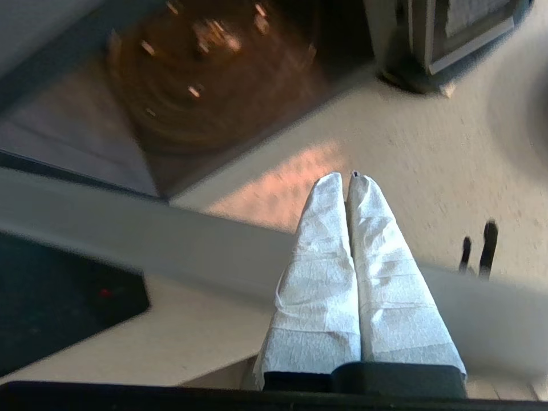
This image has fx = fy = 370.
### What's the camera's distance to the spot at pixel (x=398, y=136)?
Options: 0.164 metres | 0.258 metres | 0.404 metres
0.404 metres

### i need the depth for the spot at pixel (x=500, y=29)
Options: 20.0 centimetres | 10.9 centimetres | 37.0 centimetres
37.0 centimetres

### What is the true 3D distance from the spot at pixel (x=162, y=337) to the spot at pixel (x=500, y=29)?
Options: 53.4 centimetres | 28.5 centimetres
53.4 centimetres

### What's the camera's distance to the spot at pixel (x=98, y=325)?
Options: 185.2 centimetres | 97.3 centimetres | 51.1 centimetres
51.1 centimetres

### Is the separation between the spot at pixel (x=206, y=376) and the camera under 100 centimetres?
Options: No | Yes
Yes

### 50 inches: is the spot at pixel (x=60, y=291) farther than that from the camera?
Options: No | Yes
No

